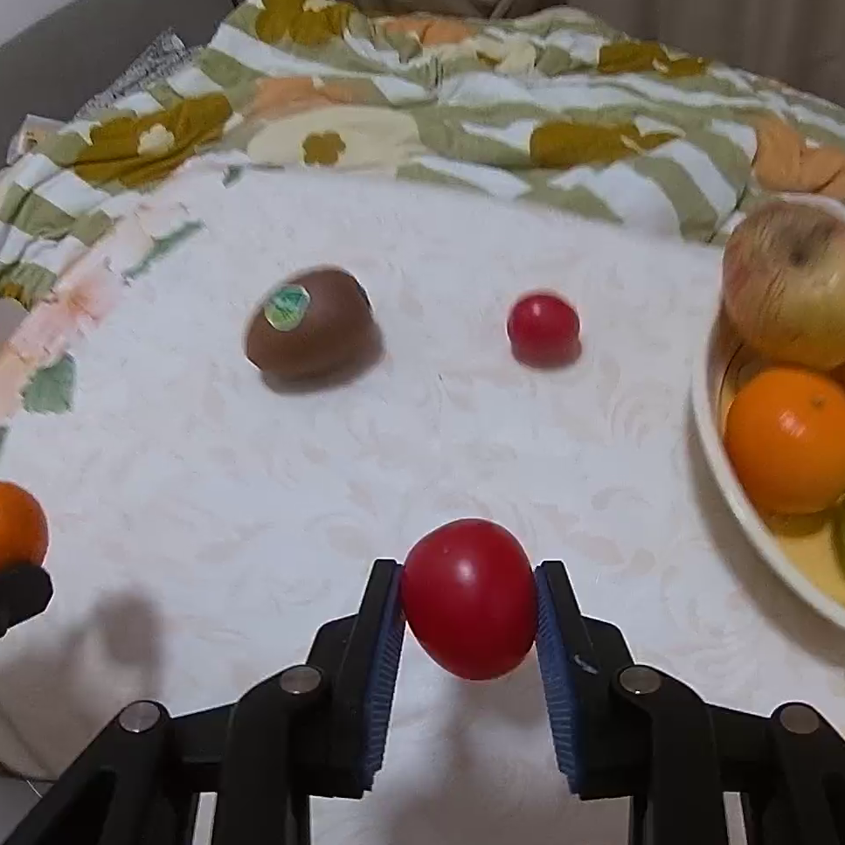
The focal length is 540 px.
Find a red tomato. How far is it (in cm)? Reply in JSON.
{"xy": [465, 578], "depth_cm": 10.5}
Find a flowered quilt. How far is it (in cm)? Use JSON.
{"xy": [552, 109], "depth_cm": 69.2}
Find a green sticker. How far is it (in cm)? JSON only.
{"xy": [286, 310], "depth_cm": 22.4}
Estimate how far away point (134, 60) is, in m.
0.94
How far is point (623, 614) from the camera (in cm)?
18.5
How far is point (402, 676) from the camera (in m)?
0.18
